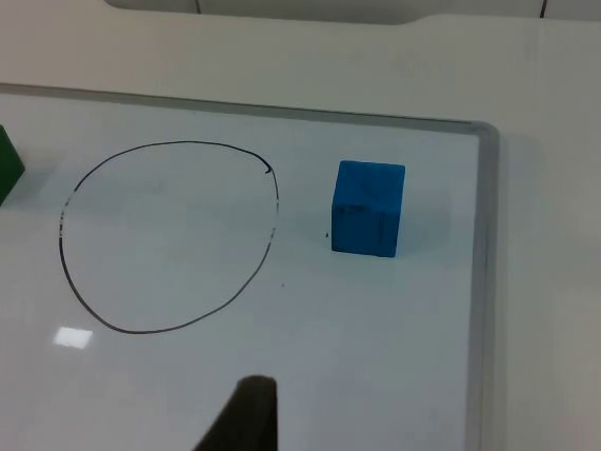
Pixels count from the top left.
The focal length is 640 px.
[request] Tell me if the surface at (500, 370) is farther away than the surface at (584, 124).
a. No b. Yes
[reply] a. No
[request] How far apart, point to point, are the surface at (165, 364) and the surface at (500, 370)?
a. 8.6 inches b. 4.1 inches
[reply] a. 8.6 inches
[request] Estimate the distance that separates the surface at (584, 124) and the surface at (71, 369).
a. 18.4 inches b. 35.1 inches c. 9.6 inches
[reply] a. 18.4 inches
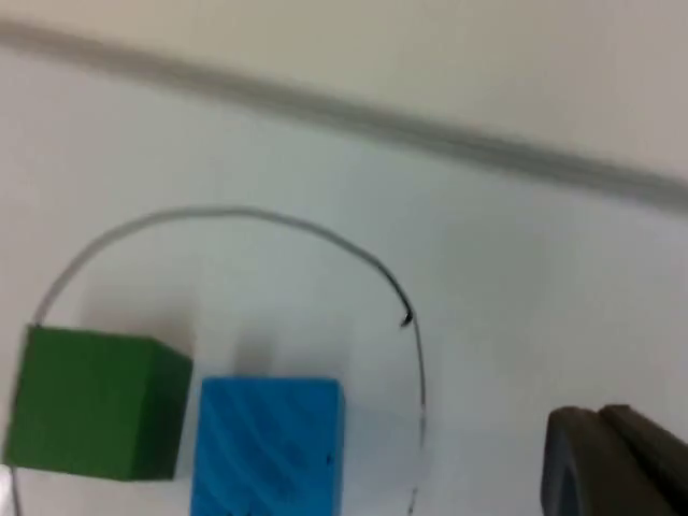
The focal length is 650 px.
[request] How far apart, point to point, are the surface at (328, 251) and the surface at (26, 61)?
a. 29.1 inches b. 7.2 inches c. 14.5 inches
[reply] b. 7.2 inches
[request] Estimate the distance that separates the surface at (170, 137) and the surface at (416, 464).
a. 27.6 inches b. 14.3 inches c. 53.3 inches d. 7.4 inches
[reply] d. 7.4 inches
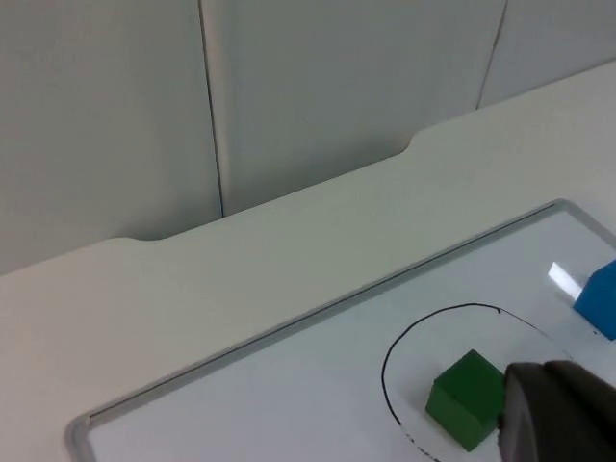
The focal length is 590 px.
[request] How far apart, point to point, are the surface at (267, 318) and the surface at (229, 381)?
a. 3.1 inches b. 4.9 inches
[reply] a. 3.1 inches
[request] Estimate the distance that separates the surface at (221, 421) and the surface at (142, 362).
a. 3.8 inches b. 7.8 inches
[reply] a. 3.8 inches
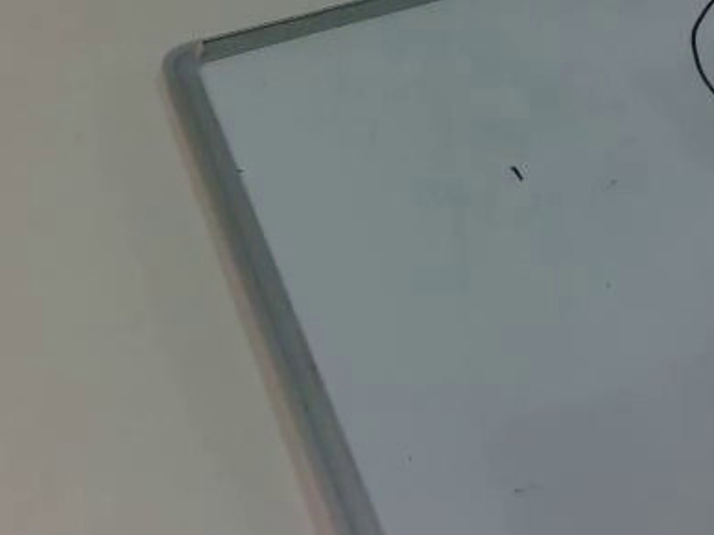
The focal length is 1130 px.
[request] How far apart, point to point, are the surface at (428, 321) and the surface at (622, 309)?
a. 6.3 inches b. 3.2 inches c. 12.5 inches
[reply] b. 3.2 inches
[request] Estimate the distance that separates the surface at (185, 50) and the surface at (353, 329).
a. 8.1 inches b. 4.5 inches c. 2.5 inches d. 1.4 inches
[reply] a. 8.1 inches
